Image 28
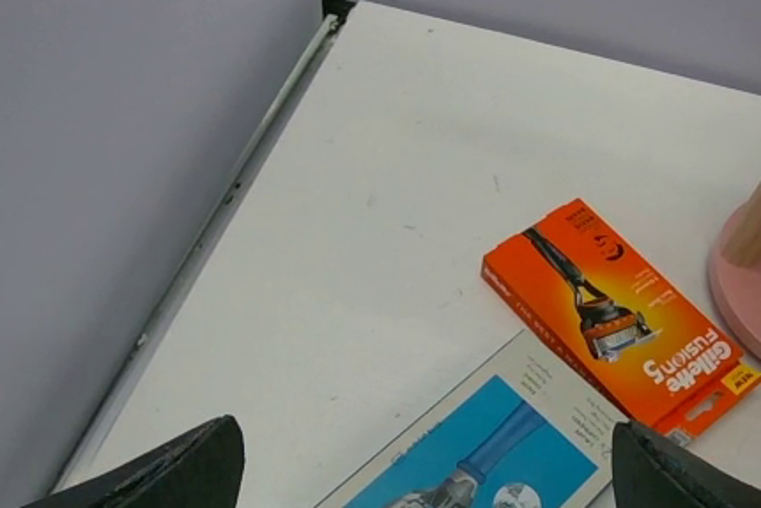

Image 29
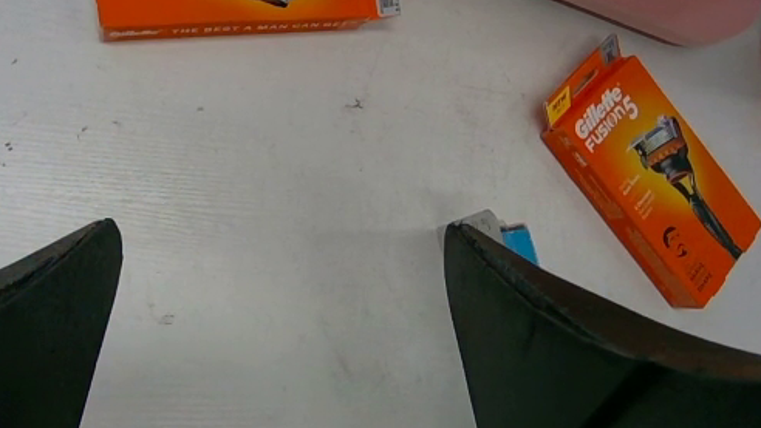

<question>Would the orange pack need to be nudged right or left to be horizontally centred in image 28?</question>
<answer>left</answer>
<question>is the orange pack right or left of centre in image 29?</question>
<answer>right</answer>
